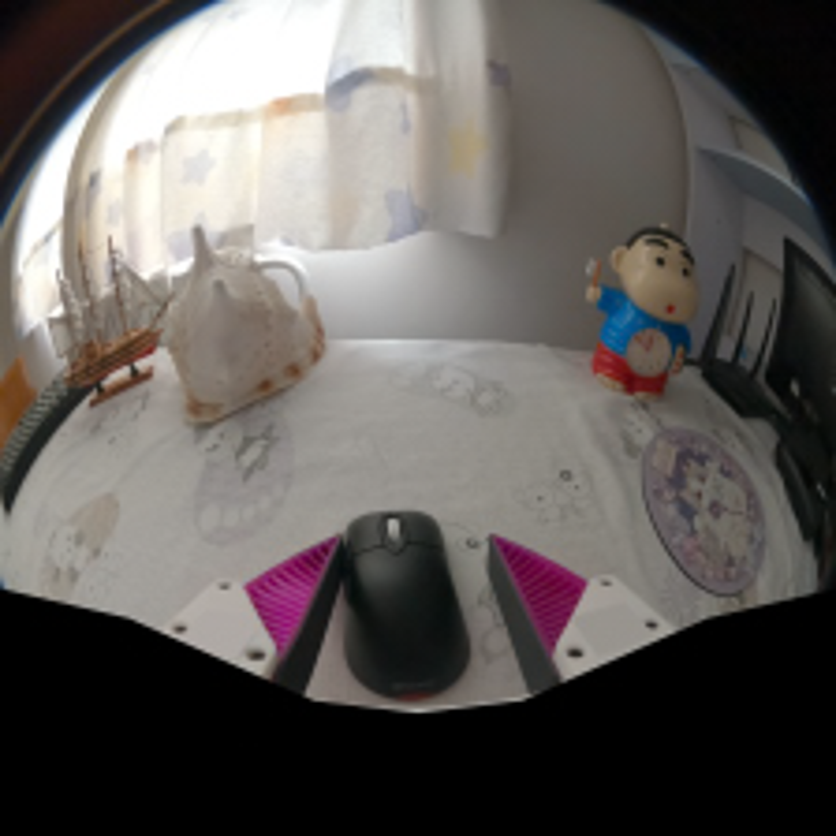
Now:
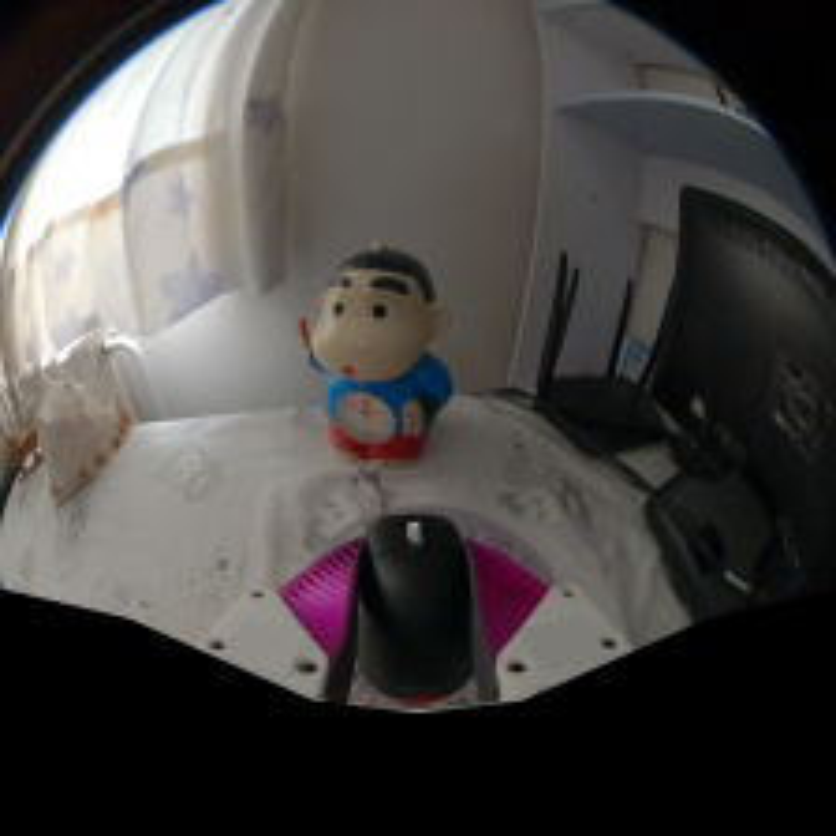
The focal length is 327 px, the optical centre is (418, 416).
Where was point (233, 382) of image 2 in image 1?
[410, 326]
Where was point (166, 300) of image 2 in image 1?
[387, 215]
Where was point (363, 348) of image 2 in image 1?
[680, 296]
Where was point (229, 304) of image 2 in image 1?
[429, 242]
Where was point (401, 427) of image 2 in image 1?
[670, 364]
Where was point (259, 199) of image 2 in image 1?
[501, 150]
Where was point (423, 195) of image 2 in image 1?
[611, 190]
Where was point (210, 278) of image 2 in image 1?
[417, 211]
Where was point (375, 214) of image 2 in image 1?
[575, 195]
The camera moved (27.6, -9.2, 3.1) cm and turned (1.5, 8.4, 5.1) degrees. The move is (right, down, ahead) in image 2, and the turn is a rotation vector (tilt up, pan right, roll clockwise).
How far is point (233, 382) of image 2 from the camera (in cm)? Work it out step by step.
Same point in image 1: (410, 326)
Lens distortion: too large to triangulate
Depth: about 63.7 cm
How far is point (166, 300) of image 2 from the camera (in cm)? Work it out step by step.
Same point in image 1: (387, 215)
Lens distortion: too large to triangulate
Depth: about 38.4 cm
